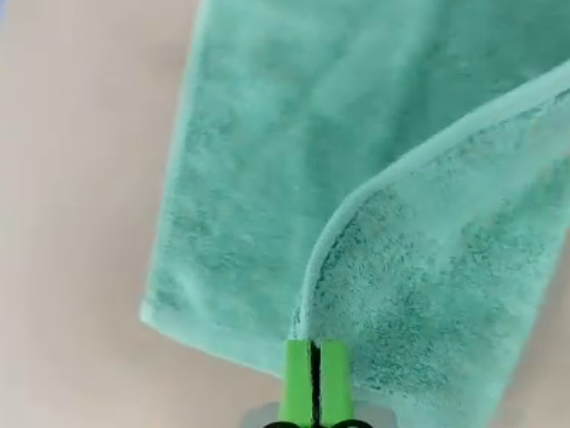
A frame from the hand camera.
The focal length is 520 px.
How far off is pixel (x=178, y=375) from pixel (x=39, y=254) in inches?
About 4.8 inches apart.
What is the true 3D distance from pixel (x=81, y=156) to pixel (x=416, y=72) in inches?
Around 7.8 inches.
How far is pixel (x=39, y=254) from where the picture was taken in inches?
About 12.3 inches from the camera.
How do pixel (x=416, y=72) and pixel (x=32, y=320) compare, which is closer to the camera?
Pretty sure it's pixel (x=416, y=72).
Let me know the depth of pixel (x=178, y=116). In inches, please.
10.9 inches from the camera.
